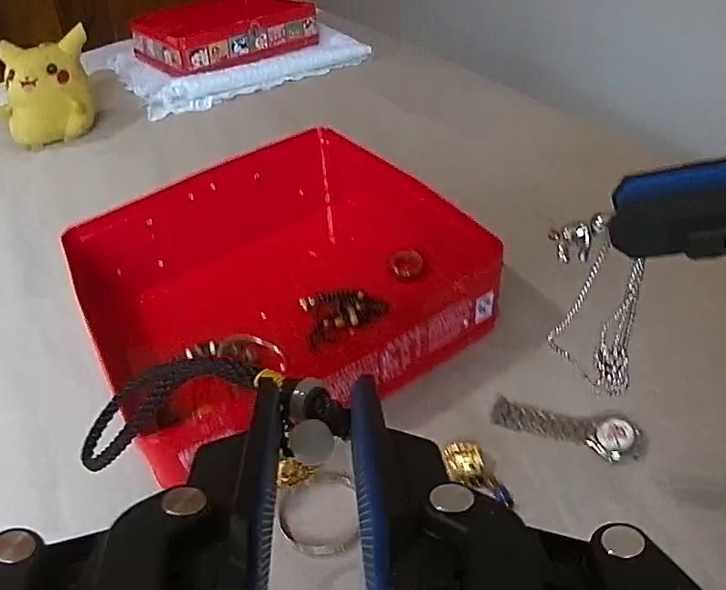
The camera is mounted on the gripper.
[request] Which lies at the greater depth: the point at column 289, row 36 or the point at column 574, row 321?
[reply] the point at column 289, row 36
[request] Find the depth of the white cloth at column 251, row 75.
[reply] 72.5 centimeters
[request] is the silver watch at column 584, row 431 further away than 50 centimeters from cam
Answer yes or no.
[reply] no
[request] How far back from the lens is the red open box at column 406, row 198?
[reply] 42.2 centimeters
[request] Depth of the point at column 531, row 161 from the viewer?
[reply] 54.8 centimeters
[request] Which of these two is further from the camera: the red tin lid at column 223, row 26, the yellow plush toy at column 46, row 89?
[reply] the red tin lid
